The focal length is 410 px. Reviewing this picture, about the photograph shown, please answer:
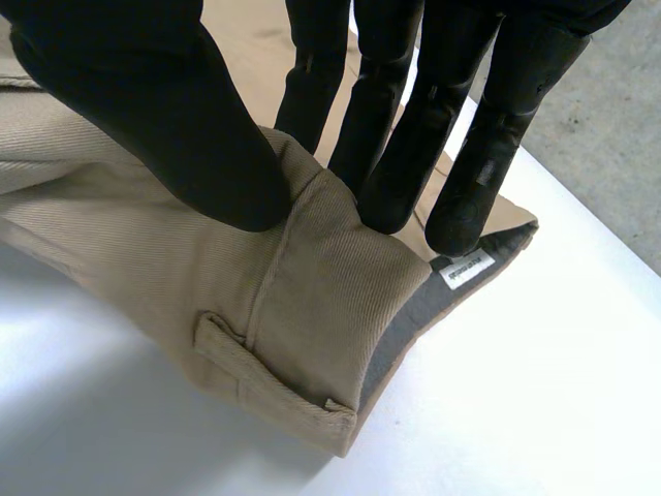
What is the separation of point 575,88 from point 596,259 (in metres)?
0.275

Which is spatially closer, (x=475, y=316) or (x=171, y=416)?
(x=171, y=416)

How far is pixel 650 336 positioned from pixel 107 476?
0.525 metres

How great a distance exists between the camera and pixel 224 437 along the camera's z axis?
0.525 feet

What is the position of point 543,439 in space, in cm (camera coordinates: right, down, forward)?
(12.8, 11.5, 23.9)

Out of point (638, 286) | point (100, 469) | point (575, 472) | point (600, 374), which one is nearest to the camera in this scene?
point (100, 469)

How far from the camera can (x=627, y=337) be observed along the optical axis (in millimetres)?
407

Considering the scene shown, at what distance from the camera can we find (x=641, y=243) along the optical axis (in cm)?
61.3

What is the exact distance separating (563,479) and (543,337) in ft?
0.366

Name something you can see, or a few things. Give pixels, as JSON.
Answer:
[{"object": "waistband", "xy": [310, 310]}]

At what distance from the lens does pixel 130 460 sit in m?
0.141

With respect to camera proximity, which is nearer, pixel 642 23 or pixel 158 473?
pixel 158 473

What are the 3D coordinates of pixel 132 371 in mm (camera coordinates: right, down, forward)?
(-77, 50, 161)

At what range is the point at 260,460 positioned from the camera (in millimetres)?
160

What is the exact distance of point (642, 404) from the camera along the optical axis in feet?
1.083

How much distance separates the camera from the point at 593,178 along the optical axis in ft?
2.060

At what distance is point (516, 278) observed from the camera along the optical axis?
14.03 inches

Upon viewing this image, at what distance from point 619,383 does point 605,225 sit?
384 mm
